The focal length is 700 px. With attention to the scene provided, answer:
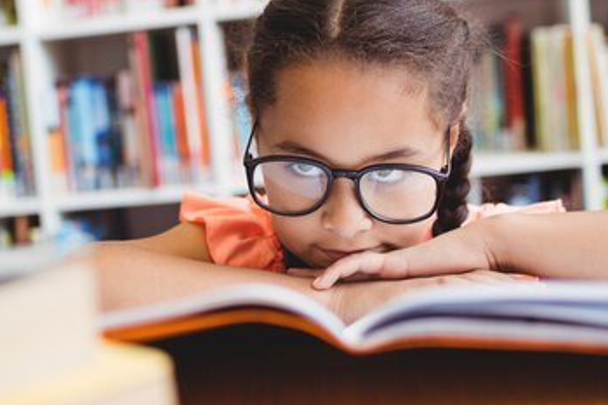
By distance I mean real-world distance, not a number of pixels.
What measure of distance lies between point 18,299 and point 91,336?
0.12 feet

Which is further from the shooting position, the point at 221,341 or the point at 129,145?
the point at 129,145

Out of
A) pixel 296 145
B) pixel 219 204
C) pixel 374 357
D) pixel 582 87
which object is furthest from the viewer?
pixel 582 87

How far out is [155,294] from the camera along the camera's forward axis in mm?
625

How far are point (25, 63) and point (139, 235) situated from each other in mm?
650

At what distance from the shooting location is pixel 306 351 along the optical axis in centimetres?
56

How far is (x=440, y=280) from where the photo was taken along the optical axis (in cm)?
66

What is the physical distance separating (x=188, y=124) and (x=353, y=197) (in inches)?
42.5

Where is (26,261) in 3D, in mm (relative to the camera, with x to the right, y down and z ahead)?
(-103, 22, 258)

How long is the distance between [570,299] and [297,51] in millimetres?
590

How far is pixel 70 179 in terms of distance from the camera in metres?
1.88

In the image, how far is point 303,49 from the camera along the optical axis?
0.91 meters

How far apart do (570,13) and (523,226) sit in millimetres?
1204

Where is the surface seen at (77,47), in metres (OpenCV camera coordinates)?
(-0.71, -0.49, 2.14)

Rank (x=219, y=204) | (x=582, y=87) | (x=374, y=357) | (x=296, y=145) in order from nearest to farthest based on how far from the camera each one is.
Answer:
(x=374, y=357) < (x=296, y=145) < (x=219, y=204) < (x=582, y=87)

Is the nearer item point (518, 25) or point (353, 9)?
point (353, 9)

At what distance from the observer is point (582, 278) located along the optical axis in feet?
2.52

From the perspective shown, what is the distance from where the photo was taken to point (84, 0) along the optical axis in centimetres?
186

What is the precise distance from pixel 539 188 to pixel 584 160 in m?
0.17

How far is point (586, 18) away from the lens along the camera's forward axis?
1.75 m

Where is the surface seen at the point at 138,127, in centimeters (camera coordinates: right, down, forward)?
(-45, -20, 186)

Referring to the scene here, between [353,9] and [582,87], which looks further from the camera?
[582,87]

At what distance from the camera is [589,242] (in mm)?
757
